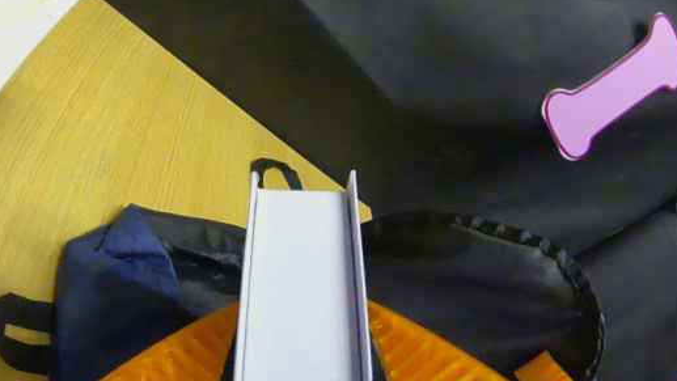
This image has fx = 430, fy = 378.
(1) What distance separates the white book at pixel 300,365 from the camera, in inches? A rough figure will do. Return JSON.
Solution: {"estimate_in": 4}
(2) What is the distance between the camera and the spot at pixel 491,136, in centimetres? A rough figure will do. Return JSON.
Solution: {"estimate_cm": 64}
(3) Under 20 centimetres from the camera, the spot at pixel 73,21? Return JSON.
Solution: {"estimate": false}
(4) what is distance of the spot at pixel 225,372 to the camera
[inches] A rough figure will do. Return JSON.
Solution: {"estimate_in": 4}
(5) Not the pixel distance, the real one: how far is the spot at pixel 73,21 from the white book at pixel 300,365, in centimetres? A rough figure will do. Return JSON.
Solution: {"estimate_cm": 45}
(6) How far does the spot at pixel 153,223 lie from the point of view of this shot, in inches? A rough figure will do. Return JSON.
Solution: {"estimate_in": 12}
